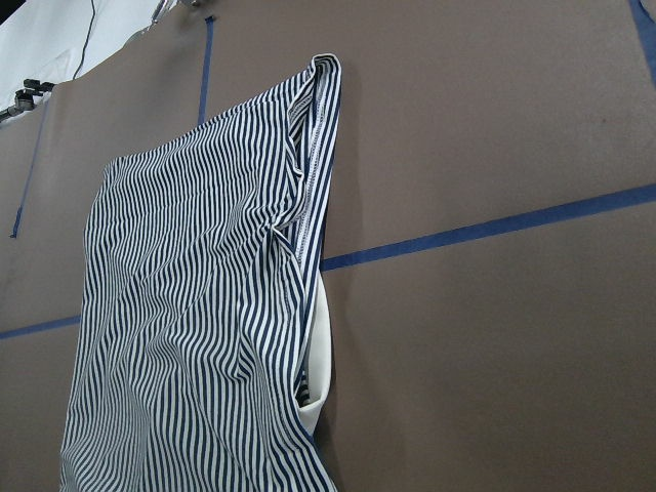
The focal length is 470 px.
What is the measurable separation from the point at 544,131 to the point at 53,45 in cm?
127.0

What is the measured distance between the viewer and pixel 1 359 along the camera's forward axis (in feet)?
2.007

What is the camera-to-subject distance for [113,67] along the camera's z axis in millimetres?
686

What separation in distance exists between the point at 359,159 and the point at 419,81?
0.076 meters

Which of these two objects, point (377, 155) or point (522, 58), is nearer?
point (522, 58)

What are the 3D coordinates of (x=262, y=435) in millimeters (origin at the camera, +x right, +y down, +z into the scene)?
(-45, 130, 324)

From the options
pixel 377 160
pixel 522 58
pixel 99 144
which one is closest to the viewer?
pixel 522 58

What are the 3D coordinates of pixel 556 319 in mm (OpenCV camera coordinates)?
(127, 42, 265)

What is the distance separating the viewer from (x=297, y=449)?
11.80 inches

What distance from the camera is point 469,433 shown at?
0.272 m

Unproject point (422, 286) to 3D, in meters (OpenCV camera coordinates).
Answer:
(0.062, 0.028, 0.315)

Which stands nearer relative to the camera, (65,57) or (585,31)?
(585,31)

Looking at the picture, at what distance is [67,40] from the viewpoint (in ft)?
3.715

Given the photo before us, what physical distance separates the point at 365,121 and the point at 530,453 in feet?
0.866

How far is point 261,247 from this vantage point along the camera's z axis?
0.369m

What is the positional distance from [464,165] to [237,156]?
0.224 metres

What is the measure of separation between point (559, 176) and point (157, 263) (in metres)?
0.366

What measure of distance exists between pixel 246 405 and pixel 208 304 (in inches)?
3.75

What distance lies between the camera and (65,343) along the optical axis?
0.538 metres

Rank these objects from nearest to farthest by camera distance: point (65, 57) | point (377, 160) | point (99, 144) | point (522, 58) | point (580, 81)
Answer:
point (580, 81), point (522, 58), point (377, 160), point (99, 144), point (65, 57)

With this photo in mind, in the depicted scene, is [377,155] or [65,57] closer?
[377,155]

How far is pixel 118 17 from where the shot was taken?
3.286 feet

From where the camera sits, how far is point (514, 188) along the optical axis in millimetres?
301
